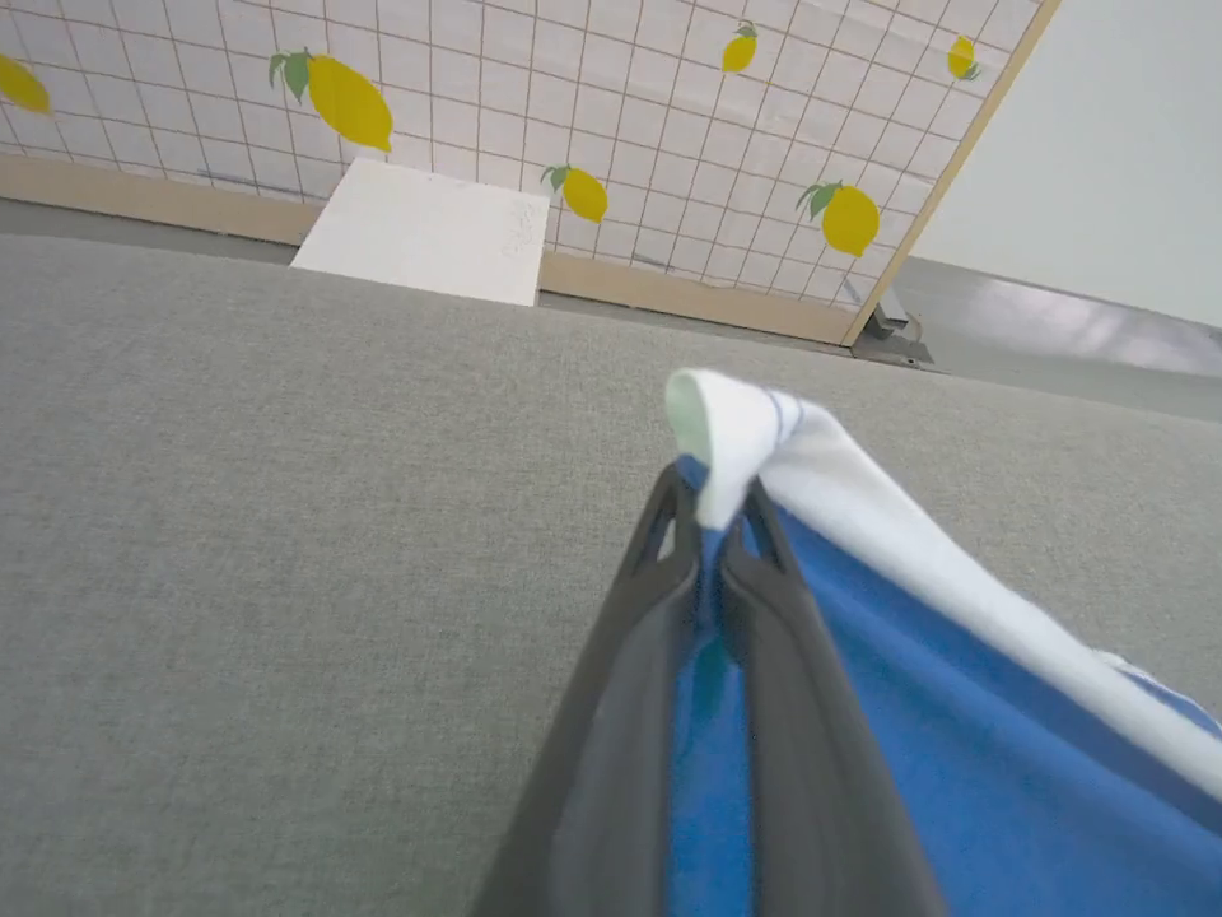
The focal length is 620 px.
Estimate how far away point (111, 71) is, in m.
0.589
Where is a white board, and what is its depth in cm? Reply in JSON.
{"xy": [423, 231], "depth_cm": 63.6}
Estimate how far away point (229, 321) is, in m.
0.239
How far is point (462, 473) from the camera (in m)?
0.214
